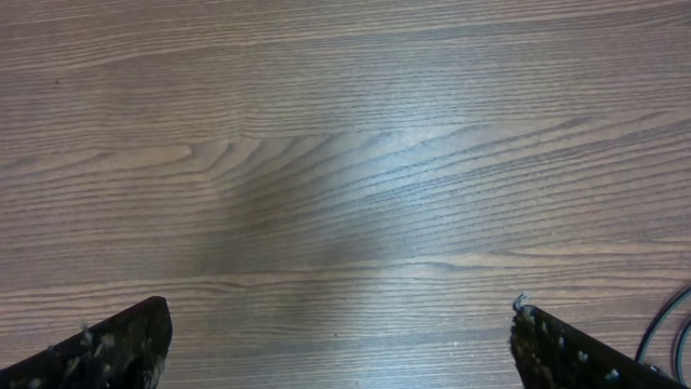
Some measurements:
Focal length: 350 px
**For this image, determine the depth of the spot at pixel [634, 76]. Measure in centimeters. A rough figure will do.**
33 centimeters

**Estimate the distance from the camera to the spot at pixel [307, 16]. Measure in centimeters. A rough figure will do.**
33 centimeters

**Is the spot at pixel [513, 64] more distant from the camera than 70 centimeters?**
No

**Quick check: how far is the spot at pixel [634, 76] from the spot at pixel [96, 196]? Measure in centimeters. A rough figure will do.**
52 centimeters

**how far away is the spot at pixel [96, 196] from the camera in this shot
Measure in centimeters. A rough figure will do.**
33 centimeters

